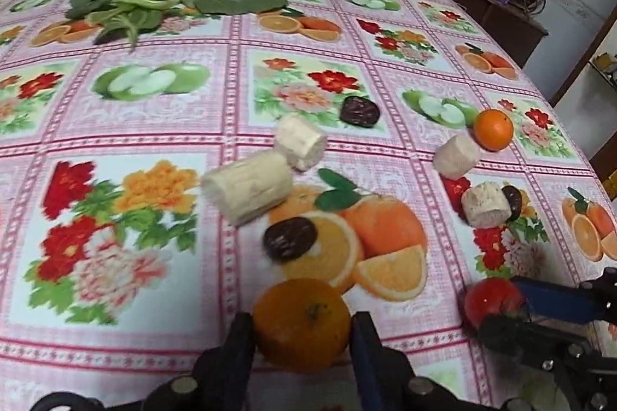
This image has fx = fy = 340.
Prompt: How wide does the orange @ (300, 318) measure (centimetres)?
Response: 3 cm.

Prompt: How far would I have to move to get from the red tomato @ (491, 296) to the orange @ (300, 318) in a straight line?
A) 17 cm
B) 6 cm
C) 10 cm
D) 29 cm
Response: C

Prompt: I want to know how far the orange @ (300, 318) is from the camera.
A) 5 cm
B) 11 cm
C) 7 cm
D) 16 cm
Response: B

